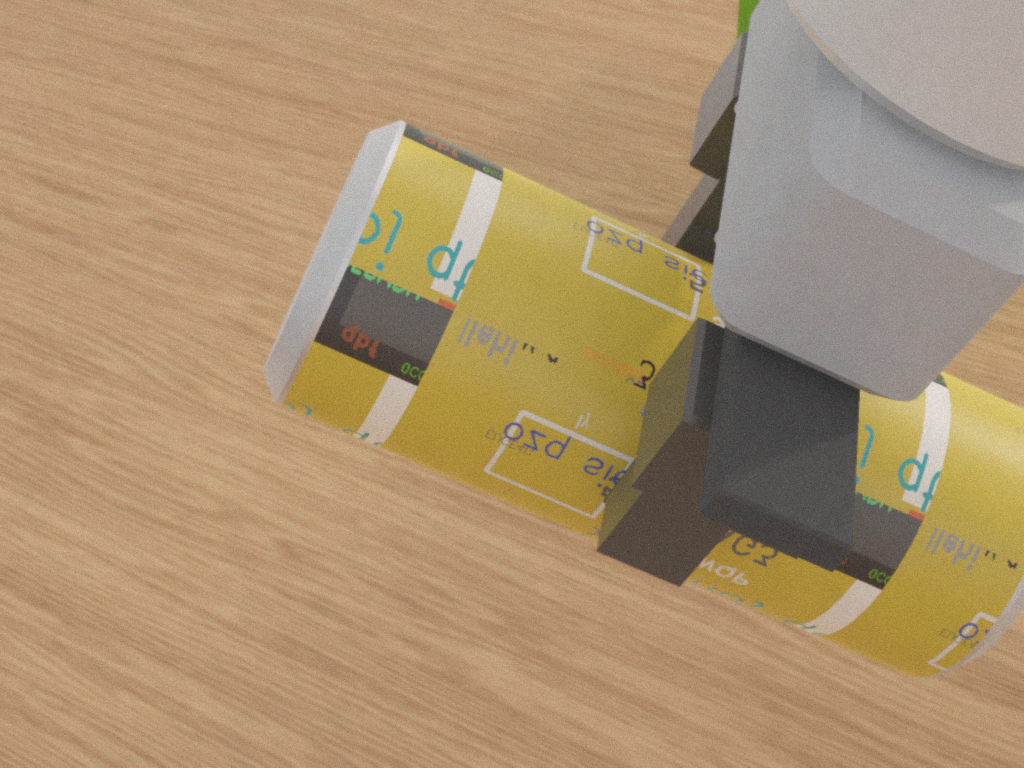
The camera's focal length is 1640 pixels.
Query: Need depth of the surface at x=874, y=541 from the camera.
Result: The z-distance from the camera to the surface at x=874, y=541 is 0.9 feet.
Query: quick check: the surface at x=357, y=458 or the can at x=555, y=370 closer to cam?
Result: Between the surface at x=357, y=458 and the can at x=555, y=370, the one closer to the camera is the can at x=555, y=370.
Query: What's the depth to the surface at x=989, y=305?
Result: Looking through the camera, the surface at x=989, y=305 is about 0.7 feet away.
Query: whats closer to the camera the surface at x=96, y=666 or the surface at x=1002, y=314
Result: Comparing the surface at x=96, y=666 and the surface at x=1002, y=314, the smaller distance from the camera belongs to the surface at x=96, y=666.
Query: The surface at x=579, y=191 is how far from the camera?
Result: The camera is separated from the surface at x=579, y=191 by 8.0 feet.
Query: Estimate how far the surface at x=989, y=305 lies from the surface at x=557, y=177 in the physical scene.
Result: distance from the surface at x=557, y=177 to the surface at x=989, y=305 is roughly 7.5 feet
